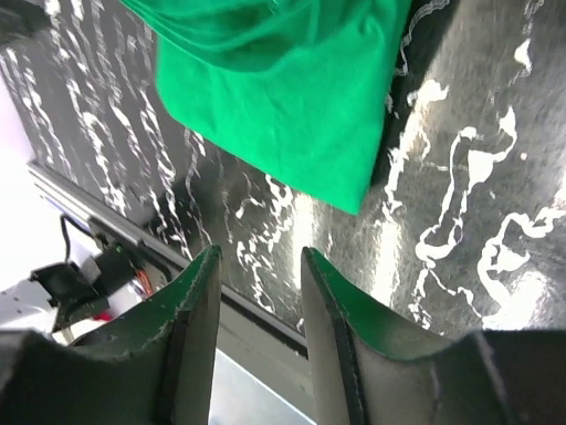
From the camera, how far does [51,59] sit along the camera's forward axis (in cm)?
49.5

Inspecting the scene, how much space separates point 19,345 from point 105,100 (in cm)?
48.5

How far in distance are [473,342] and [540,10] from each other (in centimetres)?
20.1

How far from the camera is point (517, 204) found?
9.34 inches

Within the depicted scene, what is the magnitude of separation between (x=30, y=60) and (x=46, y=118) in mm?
92

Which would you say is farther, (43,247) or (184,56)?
(43,247)

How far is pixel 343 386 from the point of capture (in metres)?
0.073

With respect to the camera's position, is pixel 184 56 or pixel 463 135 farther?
pixel 184 56

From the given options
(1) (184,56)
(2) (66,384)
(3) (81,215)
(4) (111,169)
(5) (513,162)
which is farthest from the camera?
(3) (81,215)

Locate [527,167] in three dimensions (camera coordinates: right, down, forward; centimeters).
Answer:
(12.5, -2.3, 22.3)

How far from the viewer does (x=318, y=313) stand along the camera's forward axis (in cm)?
10.2

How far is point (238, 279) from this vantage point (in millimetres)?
486

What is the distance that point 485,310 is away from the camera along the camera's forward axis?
11.41 inches

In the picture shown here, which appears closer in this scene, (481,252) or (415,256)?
(481,252)

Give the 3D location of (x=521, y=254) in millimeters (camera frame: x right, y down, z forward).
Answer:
(136, 23, 252)

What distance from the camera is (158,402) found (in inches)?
2.44

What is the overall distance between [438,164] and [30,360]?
249 mm

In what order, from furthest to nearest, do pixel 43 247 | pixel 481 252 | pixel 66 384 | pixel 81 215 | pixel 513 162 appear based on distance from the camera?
pixel 43 247
pixel 81 215
pixel 481 252
pixel 513 162
pixel 66 384

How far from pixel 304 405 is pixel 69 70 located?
0.489m

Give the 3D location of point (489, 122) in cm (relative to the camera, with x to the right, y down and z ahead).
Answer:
(10.5, -4.6, 22.3)

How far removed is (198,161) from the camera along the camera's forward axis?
0.410 m

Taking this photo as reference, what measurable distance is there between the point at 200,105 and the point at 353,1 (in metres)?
0.163

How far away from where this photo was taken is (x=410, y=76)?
236 millimetres
